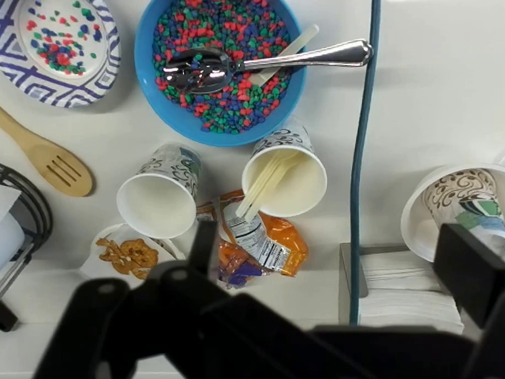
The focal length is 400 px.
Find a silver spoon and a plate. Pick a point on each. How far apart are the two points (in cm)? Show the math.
Silver spoon: at (199, 75), depth ~ 42.3 cm
Plate: at (52, 39), depth ~ 45.3 cm
Gap across the image ~ 17.5 cm
Depth gap = 45.3 - 42.3 = 3.0 cm
Total distance = sqrt(gap across the image**2 + depth gap**2) = sqrt(17.5**2 + 3.0**2) = 17.8 cm
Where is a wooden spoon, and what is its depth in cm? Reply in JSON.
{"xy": [59, 166], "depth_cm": 56.1}
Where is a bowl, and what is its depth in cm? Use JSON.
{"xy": [174, 115], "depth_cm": 45.8}
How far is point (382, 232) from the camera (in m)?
0.59
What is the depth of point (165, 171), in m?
0.44
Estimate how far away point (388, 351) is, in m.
0.09
